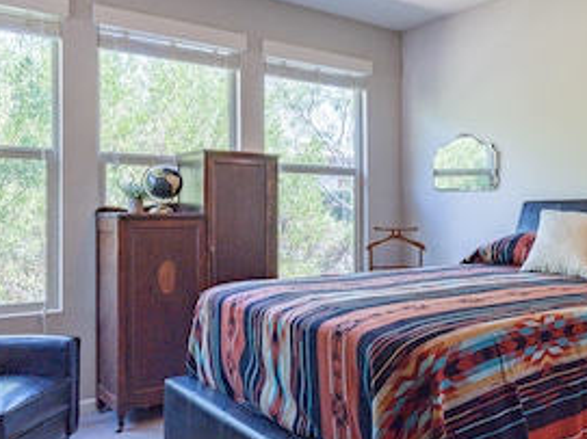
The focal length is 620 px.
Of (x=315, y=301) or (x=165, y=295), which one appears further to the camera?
(x=165, y=295)

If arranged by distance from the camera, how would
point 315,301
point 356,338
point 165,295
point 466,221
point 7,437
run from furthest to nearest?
point 466,221 → point 165,295 → point 7,437 → point 315,301 → point 356,338

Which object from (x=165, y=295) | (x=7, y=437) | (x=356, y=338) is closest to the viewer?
(x=356, y=338)

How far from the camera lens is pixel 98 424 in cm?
395

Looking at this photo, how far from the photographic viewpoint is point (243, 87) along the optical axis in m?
4.70

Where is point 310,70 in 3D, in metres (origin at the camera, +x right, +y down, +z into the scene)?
(0.18, -1.20, 5.04)

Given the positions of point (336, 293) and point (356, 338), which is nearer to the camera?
point (356, 338)

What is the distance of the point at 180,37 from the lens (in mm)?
4451

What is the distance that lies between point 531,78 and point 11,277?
3545 mm

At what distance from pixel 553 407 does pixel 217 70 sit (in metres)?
3.53

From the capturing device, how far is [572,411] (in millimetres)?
1888

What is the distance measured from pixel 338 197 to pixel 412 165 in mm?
742

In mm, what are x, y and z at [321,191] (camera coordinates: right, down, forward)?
(268, -232, 5122)

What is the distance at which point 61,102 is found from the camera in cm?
415

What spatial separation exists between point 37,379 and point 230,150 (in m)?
1.95

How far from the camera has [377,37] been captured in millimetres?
5370

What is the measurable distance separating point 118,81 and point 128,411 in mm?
2063

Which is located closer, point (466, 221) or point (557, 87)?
point (557, 87)

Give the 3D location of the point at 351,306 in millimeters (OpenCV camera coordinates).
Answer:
(224, 312, 2231)

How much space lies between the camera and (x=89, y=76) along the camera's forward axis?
4.22 metres

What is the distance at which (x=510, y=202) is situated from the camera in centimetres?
437

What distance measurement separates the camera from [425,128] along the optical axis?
5.22 m

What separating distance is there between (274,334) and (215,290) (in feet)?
2.51
